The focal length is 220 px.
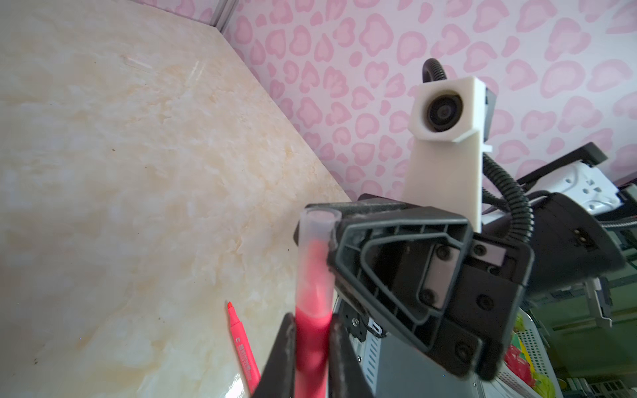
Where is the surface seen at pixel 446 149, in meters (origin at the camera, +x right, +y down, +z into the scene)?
(0.082, -0.027, 0.135)

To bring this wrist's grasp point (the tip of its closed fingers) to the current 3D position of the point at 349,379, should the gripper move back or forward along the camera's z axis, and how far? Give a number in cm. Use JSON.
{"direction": "back", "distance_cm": 3.5}

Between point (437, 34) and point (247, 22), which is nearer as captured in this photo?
point (437, 34)

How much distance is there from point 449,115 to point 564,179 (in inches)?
11.64

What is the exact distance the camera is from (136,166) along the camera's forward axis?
0.300m

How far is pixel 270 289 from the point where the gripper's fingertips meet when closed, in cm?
26.9

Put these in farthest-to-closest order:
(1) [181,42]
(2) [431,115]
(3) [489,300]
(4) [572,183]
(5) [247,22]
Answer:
1. (5) [247,22]
2. (1) [181,42]
3. (4) [572,183]
4. (2) [431,115]
5. (3) [489,300]

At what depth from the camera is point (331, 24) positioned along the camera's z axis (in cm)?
61.0

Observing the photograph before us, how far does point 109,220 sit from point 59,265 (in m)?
0.056

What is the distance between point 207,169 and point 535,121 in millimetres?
740

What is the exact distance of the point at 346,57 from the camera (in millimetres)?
626

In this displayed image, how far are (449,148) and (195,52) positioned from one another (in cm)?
61.0

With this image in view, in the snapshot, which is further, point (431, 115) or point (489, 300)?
point (431, 115)

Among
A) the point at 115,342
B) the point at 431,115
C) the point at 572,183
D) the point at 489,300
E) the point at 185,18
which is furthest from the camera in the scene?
the point at 185,18

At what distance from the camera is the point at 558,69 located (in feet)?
1.595

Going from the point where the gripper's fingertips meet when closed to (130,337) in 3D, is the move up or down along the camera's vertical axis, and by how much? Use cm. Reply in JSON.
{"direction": "down", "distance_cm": 7.5}

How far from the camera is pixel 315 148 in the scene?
0.758 metres

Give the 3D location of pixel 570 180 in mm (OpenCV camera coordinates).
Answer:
(332, -21, 285)

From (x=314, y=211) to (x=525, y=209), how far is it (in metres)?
0.137

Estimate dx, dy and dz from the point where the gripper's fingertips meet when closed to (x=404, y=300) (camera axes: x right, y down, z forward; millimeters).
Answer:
(47, -2, 18)

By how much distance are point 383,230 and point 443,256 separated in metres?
0.044

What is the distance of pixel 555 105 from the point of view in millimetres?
510

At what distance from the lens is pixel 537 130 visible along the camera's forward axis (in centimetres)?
53.7

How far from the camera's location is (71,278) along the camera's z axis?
206 mm

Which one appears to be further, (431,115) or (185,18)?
(185,18)

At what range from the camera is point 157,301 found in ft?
0.792

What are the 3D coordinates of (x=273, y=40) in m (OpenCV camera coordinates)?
(-0.116, -0.449, 0.678)
